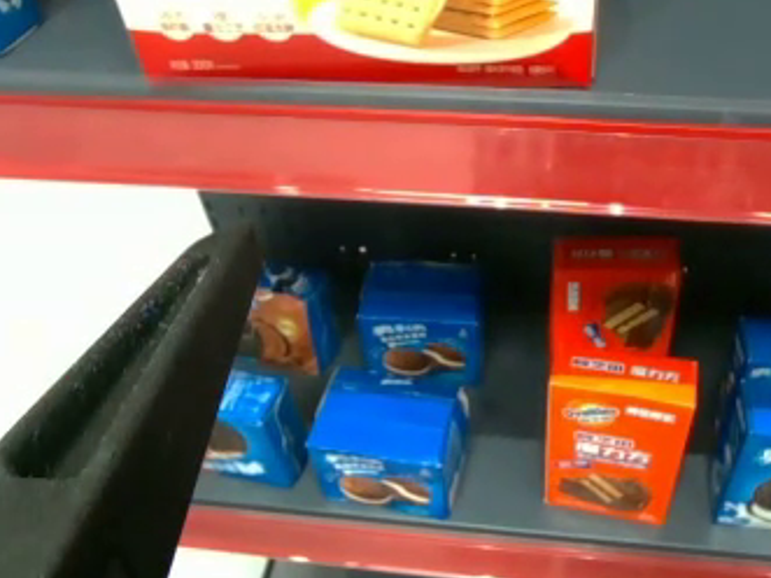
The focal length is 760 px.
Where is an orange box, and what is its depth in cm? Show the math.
Pixel: (620, 406)
Edges: (549, 429), (686, 443)
Size in pixels = √((686 − 549)² + (443 − 429)²) = 138 px
Actual size ≈ 11.3 cm
Distance from the camera = focal length × actual size / size in pixels = 760 × 11.3 / 138 = 62.2 cm
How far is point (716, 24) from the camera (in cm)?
37.4
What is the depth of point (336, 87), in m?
0.340
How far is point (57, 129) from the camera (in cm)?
35.8
